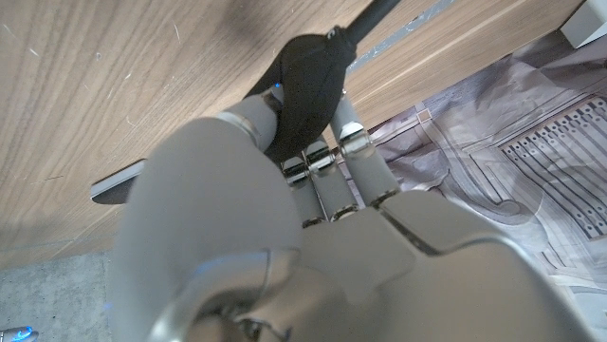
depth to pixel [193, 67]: 205 mm
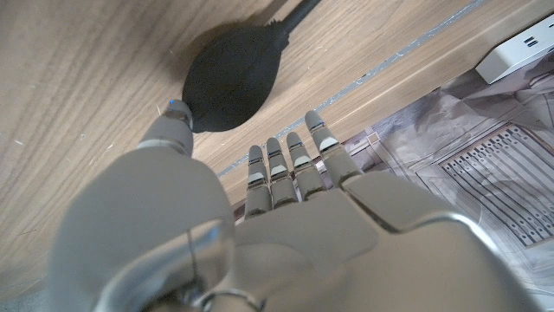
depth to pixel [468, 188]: 404 mm
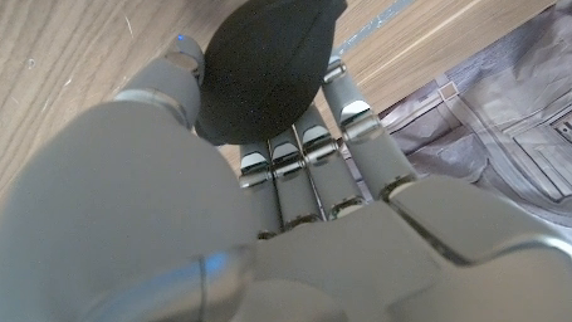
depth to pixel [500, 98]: 459 mm
